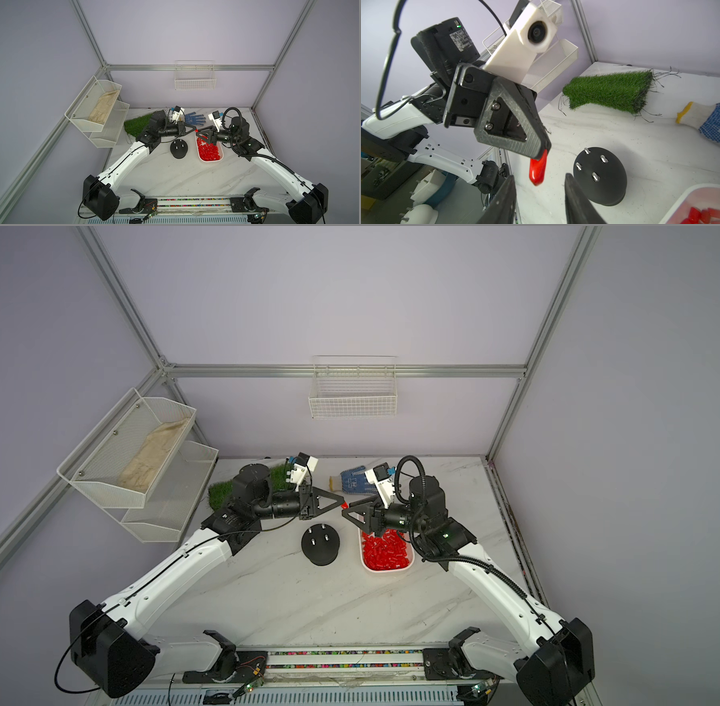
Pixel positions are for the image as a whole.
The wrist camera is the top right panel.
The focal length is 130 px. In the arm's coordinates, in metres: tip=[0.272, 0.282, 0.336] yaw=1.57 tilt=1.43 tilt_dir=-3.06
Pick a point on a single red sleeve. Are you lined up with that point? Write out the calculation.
Single red sleeve: at (538, 170)
Spot straight below the gripper: (539, 180)
Offset right in the picture ≈ 0.005 m
Offset up in the picture ≈ 0.001 m
Picture right, in the arm's axes = (cos(yaw), sin(yaw)) = (cos(1.57), sin(1.57)) = (0.001, 1.000)
Picture up, in the arm's axes = (-sin(yaw), cos(yaw)) = (-1.000, 0.001)
Move = offset right · picture right + offset up · picture up = 0.005 · (0.001, 1.000) + 0.001 · (-1.000, 0.001) = (-0.001, 0.005) m
Goal = tip + move = (0.272, 0.282) + (-0.001, 0.005) = (0.271, 0.287) m
Distance to move = √((-0.001)² + 0.005²) = 0.005 m
Lined up (within 0.02 m)? 0.005 < 0.02, so yes
